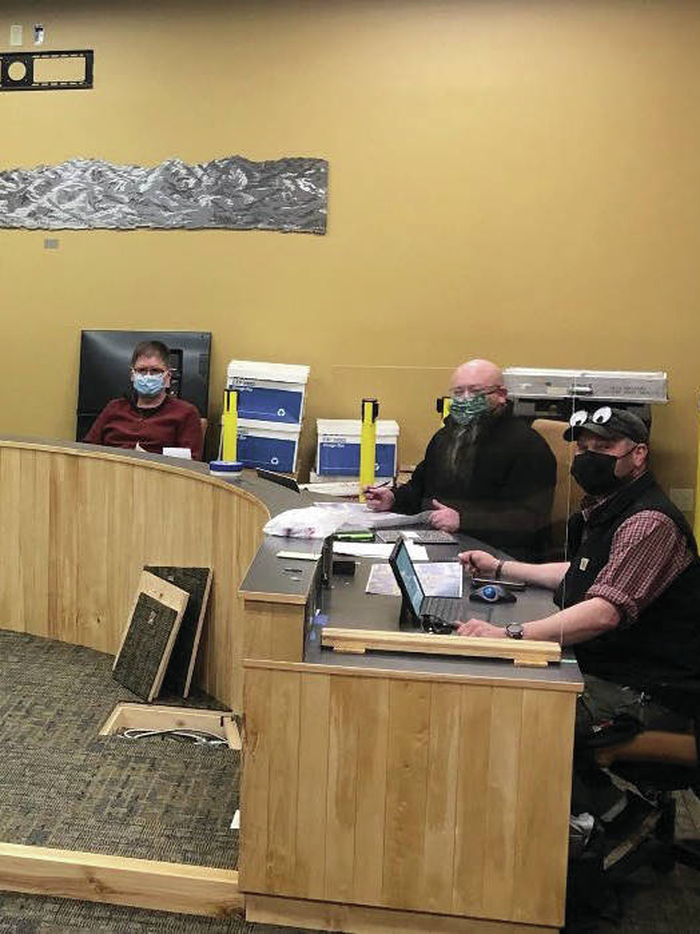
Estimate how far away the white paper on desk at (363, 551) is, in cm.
407.4
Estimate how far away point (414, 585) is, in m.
3.418
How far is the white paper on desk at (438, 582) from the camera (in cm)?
368.4
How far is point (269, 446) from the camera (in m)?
7.148
